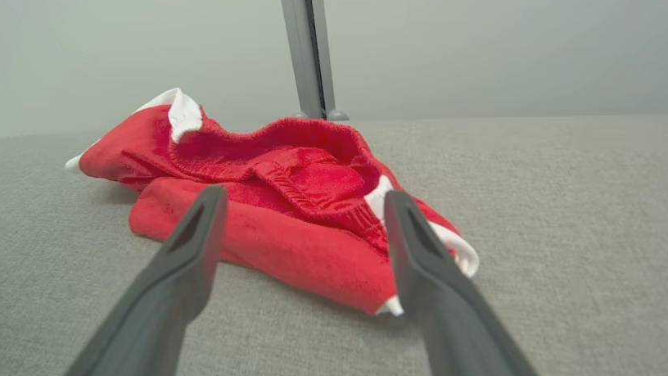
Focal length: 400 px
range to the surface at (x=106, y=102) (m):
0.756
camera range to the surface at (x=24, y=104) (m):
0.789
the surface at (x=18, y=225) compared to the surface at (x=27, y=68), nearer:
surface at (x=18, y=225)
